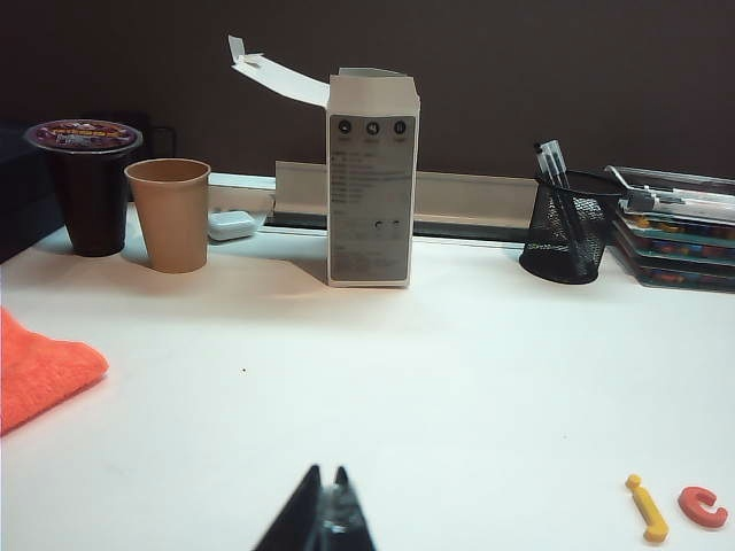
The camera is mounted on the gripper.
How big is the sideways gap from the hand to the orange cloth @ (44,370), and which way? Answer: Probably 20.7 centimeters left.
So how far away from us is the orange cloth in this picture? Answer: 33.6 centimeters from the camera.
